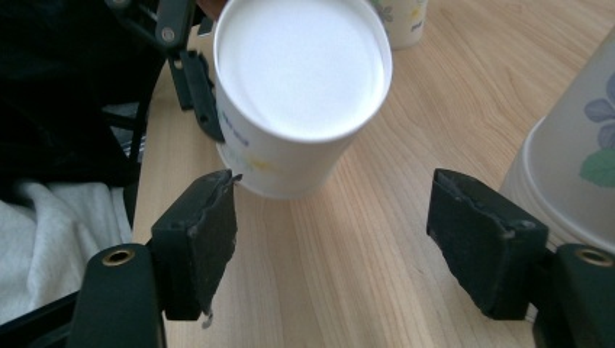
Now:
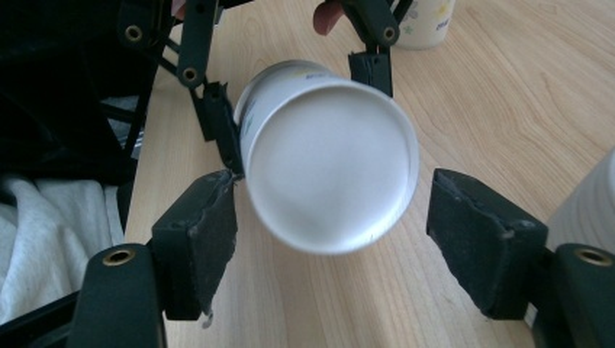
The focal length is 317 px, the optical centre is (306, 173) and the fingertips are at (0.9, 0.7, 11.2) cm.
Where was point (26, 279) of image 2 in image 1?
[49, 266]
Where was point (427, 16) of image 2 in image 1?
[401, 19]
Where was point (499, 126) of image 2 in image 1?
[467, 117]
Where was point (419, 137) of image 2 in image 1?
[396, 130]
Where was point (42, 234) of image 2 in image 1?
[60, 228]
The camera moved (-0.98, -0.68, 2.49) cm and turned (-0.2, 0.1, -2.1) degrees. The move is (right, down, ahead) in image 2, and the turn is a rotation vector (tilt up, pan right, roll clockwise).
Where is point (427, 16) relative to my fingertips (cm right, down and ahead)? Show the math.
Same point in image 1: (401, 19)
Lens distortion: small
Corrected for the turn = (401, 19) rotated by (0.2, -0.1, 2.1) degrees = (406, 21)
Shift in x = 406 − 427 = -21 px
Pixels from centre = 406 − 306 = 100 px
Depth = (focal length × move right − pixels from centre × move ahead) ÷ shift = (317 × (-0.98) − 100 × 2.49) ÷ (-21) = (-310.66 − 249) ÷ (-21) = -559.66 ÷ (-21) = 26.7 cm
Right of the camera ≈ 10.3 cm
Down from the camera ≈ -13.4 cm
From the fingertips = (right, down, depth) − fingertips = (10.3, -13.4, 26.7) − (0.9, 0.7, 11.2) = (9.4, -14.1, 15.5) cm
Between the fingers? no
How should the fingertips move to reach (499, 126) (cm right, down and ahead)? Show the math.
Same point in image 1: (467, 117)
Lens distortion: small
Corrected for the turn = (467, 117) rotated by (0.2, -0.1, 2.1) degrees = (468, 122)
Shift in x = 468 − 499 = -31 px
Pixels from centre = 468 − 306 = 162 px
Depth = (focal length × move right − pixels from centre × move ahead) ÷ shift = (317 × (-0.98) − 162 × 2.49) ÷ (-31) = (-310.66 − 403.38) ÷ (-31) = -714.04 ÷ (-31) = 23.0 cm
Right of the camera ≈ 14.2 cm
Down from the camera ≈ -3.4 cm
From the fingertips = (right, down, depth) − fingertips = (14.2, -3.4, 23.0) − (0.9, 0.7, 11.2) = (13.3, -4.1, 11.8) cm
Between the fingers? no
